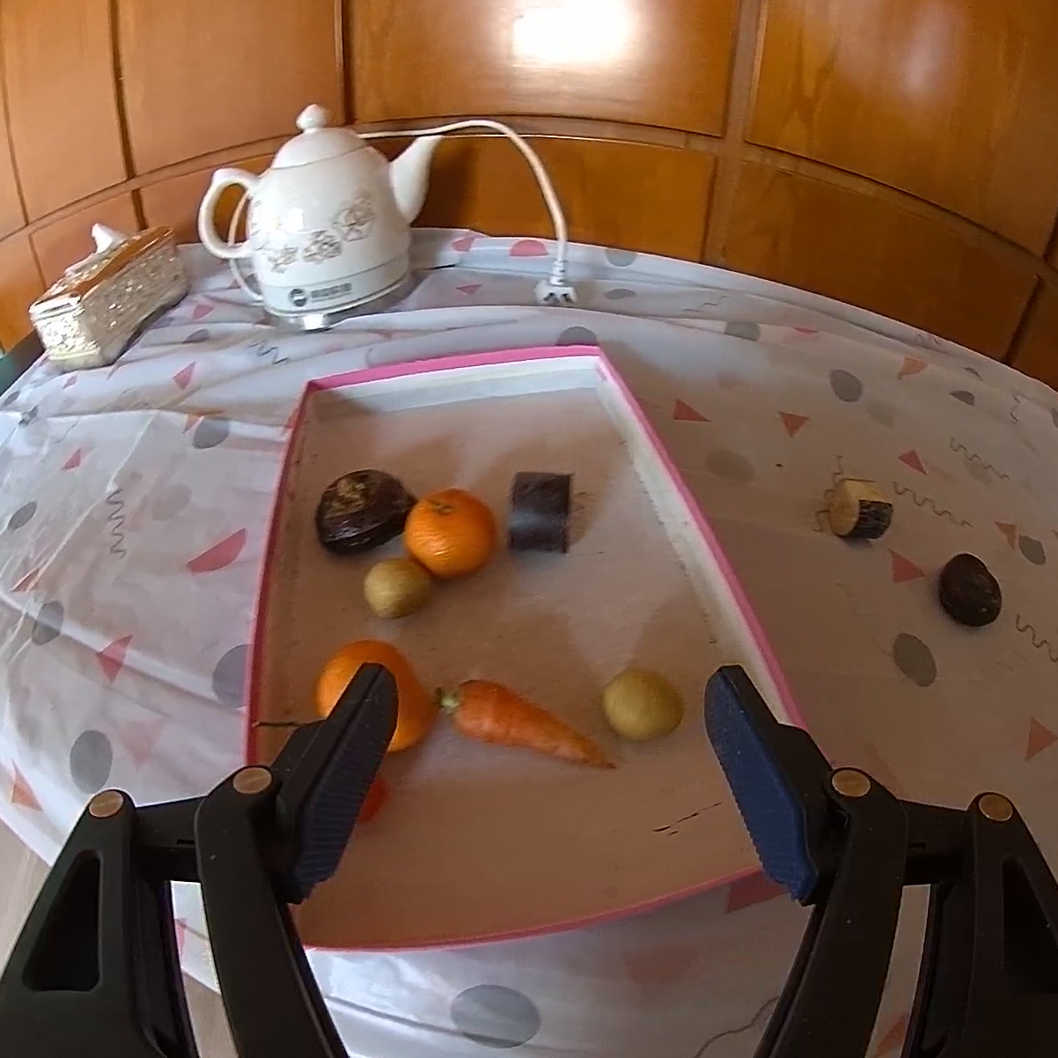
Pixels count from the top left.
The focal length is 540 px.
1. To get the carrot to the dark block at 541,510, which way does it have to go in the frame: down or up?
up
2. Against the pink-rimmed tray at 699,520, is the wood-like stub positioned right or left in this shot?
right
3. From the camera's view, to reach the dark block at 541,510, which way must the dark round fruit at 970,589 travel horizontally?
left
